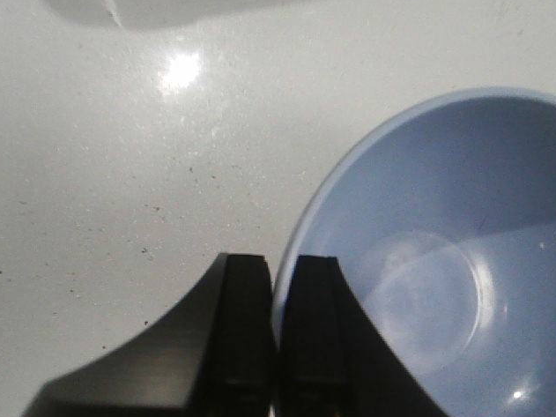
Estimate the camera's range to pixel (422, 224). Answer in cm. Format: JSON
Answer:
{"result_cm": 15.8}
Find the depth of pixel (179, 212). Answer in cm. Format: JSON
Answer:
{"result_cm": 22.9}
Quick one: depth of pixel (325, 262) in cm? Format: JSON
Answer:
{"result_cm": 11.4}
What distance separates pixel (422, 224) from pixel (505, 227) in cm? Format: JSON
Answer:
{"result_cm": 3.0}
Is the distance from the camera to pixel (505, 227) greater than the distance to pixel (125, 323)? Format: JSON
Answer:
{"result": false}
